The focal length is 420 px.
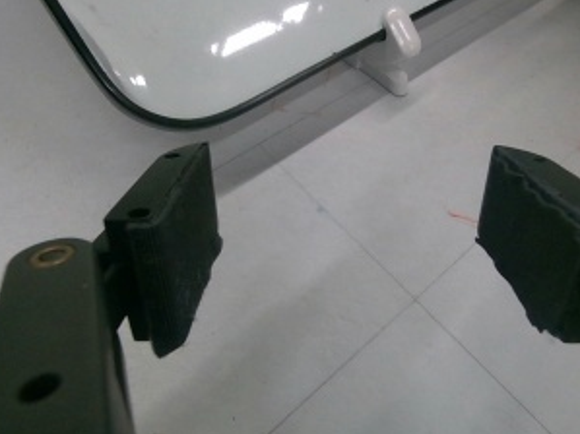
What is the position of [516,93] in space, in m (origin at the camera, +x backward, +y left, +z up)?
(-0.205, -0.116, 0.063)

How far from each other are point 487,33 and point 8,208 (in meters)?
0.250

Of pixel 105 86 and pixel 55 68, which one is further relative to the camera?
pixel 55 68

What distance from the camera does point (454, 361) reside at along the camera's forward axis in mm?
136

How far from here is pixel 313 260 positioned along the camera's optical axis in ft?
0.514

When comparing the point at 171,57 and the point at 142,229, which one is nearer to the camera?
the point at 142,229

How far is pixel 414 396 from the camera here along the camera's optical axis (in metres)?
0.130

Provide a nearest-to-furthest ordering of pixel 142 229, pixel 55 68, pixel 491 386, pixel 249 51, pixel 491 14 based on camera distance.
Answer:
pixel 142 229, pixel 491 386, pixel 249 51, pixel 55 68, pixel 491 14

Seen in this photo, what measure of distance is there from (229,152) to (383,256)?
80 millimetres

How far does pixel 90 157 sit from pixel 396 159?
5.13 inches

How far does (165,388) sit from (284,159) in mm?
98

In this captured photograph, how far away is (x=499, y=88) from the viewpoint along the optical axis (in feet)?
0.678

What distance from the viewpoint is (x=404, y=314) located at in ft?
0.474

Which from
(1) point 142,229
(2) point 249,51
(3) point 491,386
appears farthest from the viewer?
(2) point 249,51

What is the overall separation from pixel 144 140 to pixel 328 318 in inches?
4.39

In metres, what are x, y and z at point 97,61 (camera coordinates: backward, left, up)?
(-0.138, 0.061, 0.050)

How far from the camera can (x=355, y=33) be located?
0.175 meters

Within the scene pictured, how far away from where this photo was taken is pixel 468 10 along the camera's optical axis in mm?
242

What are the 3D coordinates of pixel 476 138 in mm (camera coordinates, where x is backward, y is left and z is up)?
(-189, -87, 37)

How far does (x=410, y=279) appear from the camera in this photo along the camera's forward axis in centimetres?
15.1

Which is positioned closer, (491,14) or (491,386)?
(491,386)

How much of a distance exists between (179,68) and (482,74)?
0.155 meters

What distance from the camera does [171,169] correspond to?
9.6cm
